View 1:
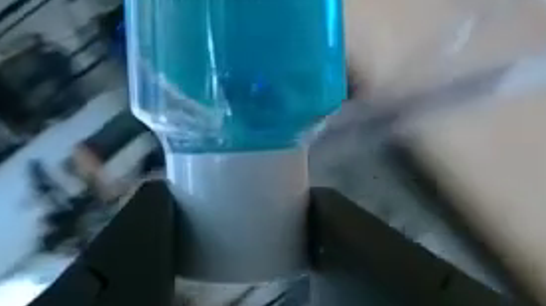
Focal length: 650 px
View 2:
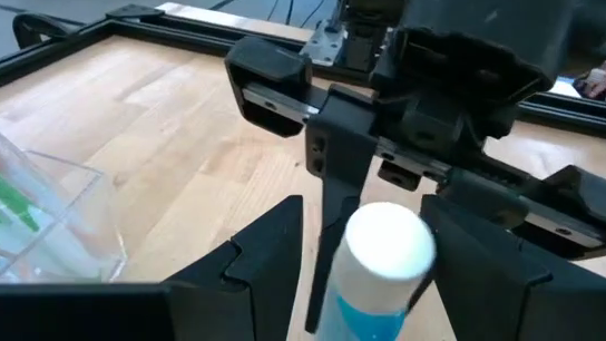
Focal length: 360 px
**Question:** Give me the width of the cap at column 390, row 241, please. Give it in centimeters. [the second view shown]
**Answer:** roughly 1.9 cm

